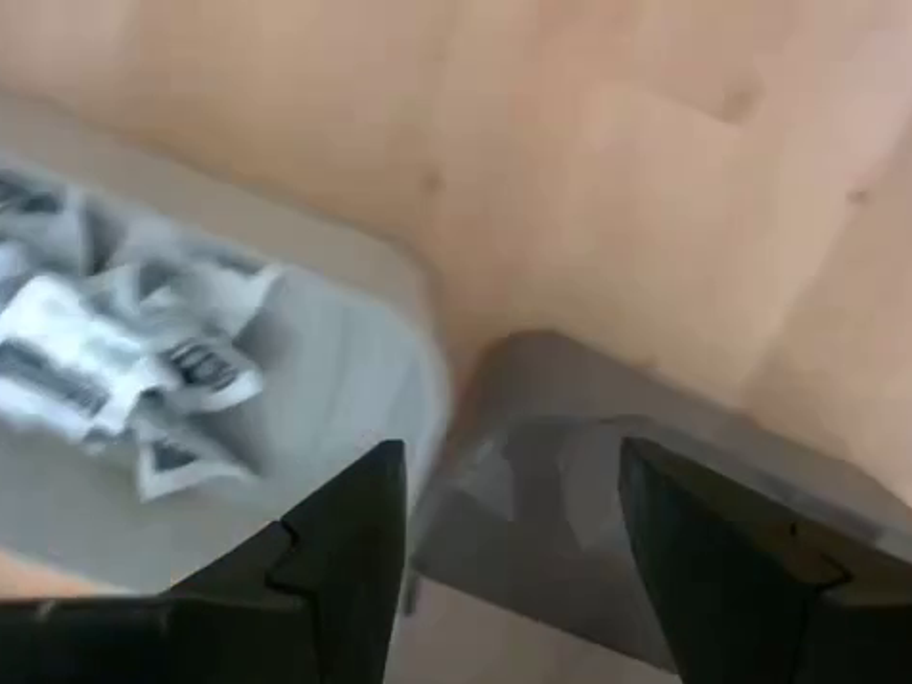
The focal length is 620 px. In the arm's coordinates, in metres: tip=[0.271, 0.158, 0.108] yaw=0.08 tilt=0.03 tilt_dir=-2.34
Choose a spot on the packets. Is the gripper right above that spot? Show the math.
Packets: at (85, 355)
Going straight down, the gripper lands at: (489, 280)
Offset right in the image ≈ -0.134 m
Offset up in the image ≈ -0.017 m
Image right, in the arm's axes = (cos(yaw), sin(yaw)) = (cos(0.08), sin(0.08)) = (0.997, 0.080)
Image up, in the arm's axes = (-sin(yaw), cos(yaw)) = (-0.080, 0.997)
Move = offset right × image right + offset up × image up = -0.134 × (0.997, 0.080) + (-0.017) × (-0.080, 0.997) = (-0.132, -0.028) m
Goal = tip + move = (0.271, 0.158) + (-0.132, -0.028) = (0.139, 0.130) m
Distance to move = √((-0.132)² + (-0.028)²) = 0.135 m
Lined up (within 0.02 m)? 0.135 ≥ 0.02, so no
